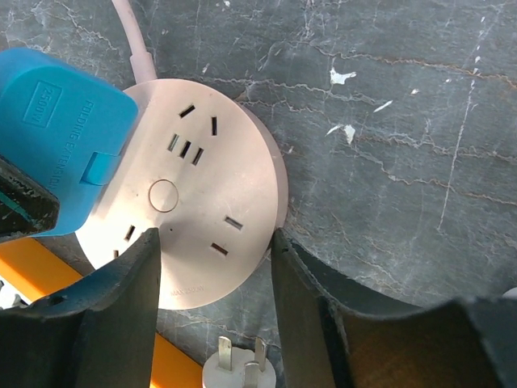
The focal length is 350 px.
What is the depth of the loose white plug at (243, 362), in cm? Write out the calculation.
True size ≈ 3.1 cm
Edges: (205, 362), (270, 362)
Size in the image = 270 - 205 = 65 px
Depth = focal length * true size / size in the image = 350 * 3.1 / 65 = 16.7 cm
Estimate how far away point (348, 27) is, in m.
0.151
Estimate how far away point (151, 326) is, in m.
0.114
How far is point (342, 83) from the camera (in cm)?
15.3
